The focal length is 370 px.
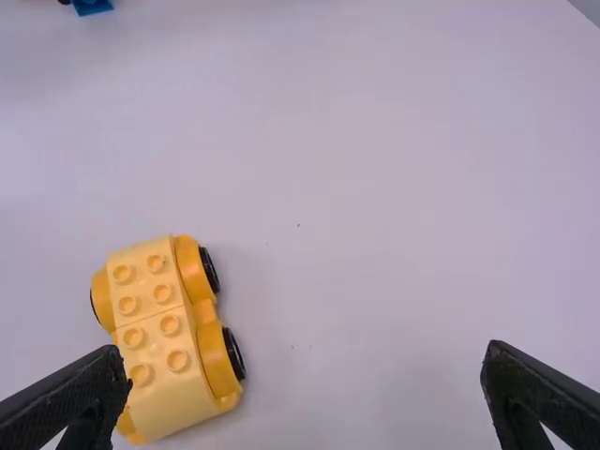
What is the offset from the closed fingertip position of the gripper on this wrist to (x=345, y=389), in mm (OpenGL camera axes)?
(22, -47, -93)

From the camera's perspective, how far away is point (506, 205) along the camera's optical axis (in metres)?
0.240

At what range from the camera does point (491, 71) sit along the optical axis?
30.2cm

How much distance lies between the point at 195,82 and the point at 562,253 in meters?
0.289

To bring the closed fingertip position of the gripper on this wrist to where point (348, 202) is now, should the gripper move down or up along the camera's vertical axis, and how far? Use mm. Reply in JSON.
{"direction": "up", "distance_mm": 53}

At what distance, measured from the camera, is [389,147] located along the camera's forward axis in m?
0.263

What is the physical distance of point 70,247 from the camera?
0.226m

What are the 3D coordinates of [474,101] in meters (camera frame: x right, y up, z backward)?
(0.136, 0.100, -0.286)

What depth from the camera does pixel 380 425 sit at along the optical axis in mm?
180

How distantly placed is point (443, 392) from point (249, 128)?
0.691 feet

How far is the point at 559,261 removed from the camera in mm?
222

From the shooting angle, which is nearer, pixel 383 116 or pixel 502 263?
pixel 502 263

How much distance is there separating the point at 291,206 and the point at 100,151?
0.475ft

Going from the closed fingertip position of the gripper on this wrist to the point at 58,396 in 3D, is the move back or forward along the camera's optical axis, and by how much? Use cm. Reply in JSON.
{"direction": "back", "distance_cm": 2.4}

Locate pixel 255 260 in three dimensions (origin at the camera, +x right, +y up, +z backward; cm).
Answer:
(-2.8, -1.8, -22.2)

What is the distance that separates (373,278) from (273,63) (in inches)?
7.94

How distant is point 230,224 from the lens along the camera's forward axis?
0.766 feet

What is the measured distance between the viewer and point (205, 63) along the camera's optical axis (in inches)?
12.04

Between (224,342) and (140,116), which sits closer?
(224,342)

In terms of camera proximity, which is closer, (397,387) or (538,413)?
(538,413)

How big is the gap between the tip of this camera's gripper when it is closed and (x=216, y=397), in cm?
9.1

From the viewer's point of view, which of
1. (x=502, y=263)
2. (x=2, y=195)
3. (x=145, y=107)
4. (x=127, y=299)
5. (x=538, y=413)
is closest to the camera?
(x=538, y=413)

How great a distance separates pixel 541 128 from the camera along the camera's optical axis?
0.894ft

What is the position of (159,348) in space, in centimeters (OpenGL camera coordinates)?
(-6.2, -5.2, -15.9)

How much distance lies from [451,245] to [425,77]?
15.2 centimetres

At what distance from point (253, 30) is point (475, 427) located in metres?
0.338

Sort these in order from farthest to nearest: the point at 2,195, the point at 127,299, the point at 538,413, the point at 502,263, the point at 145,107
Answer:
the point at 145,107
the point at 2,195
the point at 502,263
the point at 127,299
the point at 538,413
